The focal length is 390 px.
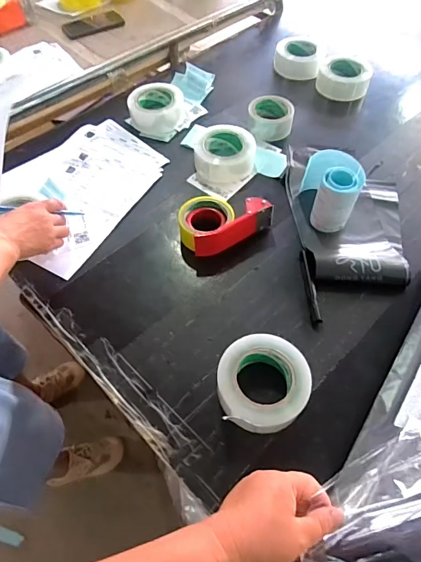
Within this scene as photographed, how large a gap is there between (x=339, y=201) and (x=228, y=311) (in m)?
0.272

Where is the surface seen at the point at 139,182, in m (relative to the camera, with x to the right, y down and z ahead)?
(-0.147, -0.203, 0.799)

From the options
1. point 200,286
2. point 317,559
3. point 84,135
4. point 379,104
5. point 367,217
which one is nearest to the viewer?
point 317,559

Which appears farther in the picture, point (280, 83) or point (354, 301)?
point (280, 83)

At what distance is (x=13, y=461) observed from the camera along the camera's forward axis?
67.6cm

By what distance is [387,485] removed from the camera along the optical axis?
0.411 meters

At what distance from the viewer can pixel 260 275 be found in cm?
66.7

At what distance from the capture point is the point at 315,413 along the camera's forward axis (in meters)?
0.538

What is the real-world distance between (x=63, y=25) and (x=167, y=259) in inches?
34.38

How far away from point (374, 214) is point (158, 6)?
3.183 feet

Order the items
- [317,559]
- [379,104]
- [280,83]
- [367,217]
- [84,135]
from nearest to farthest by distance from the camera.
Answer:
[317,559]
[367,217]
[84,135]
[379,104]
[280,83]

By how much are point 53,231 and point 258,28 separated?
3.406ft

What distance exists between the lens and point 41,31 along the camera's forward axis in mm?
1077

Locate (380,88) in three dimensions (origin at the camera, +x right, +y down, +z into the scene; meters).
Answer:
(0.436, -0.493, 0.994)

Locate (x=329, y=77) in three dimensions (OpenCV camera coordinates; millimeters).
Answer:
(297, -509, 970)

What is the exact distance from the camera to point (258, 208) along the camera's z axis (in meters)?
0.678

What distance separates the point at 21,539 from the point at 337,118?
157.7cm

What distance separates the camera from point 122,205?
0.768m

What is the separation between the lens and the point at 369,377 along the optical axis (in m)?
0.557

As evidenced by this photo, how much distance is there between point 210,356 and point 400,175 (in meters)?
0.570

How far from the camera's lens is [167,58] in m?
1.058

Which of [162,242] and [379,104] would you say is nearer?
[162,242]

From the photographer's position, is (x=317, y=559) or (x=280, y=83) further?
(x=280, y=83)
